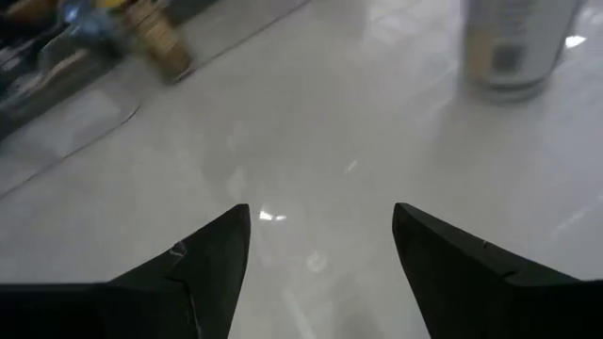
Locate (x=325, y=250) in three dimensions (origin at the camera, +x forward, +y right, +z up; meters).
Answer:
(0.191, 0.015, -0.051)

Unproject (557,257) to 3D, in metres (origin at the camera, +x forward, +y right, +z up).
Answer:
(0.149, 0.127, -0.044)

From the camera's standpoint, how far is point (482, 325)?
63 millimetres

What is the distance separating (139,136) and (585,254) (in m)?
0.379

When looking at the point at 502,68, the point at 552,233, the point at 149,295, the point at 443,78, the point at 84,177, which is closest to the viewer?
the point at 149,295

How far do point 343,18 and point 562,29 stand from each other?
0.710 feet

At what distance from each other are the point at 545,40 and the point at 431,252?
0.164 m

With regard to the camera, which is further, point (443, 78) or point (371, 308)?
point (443, 78)

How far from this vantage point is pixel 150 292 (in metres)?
0.046

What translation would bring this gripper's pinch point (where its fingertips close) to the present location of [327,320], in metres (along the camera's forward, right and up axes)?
(0.058, 0.004, -0.065)

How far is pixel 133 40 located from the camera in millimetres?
330

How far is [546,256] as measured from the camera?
15.0 centimetres

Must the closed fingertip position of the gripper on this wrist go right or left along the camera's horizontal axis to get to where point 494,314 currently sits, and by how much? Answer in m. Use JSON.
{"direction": "right", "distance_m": 0.028}

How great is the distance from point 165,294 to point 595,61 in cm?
28.4

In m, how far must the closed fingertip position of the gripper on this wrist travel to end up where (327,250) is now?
0.087

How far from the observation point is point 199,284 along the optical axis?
0.062m

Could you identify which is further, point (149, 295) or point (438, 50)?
point (438, 50)

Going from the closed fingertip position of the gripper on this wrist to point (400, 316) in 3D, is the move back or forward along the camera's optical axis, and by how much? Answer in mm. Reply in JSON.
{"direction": "forward", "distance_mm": 47}

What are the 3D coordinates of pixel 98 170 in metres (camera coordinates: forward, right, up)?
(0.326, -0.218, -0.002)

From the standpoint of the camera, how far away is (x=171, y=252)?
0.069 metres

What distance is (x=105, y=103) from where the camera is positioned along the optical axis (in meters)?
0.414

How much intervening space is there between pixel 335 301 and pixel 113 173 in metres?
0.265

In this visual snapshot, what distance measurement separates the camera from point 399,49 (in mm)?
276

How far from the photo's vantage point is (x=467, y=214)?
0.175 metres

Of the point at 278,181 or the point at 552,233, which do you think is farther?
the point at 278,181

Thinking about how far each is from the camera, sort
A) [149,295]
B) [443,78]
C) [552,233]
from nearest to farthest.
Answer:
[149,295] → [552,233] → [443,78]

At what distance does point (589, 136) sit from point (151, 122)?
380 mm
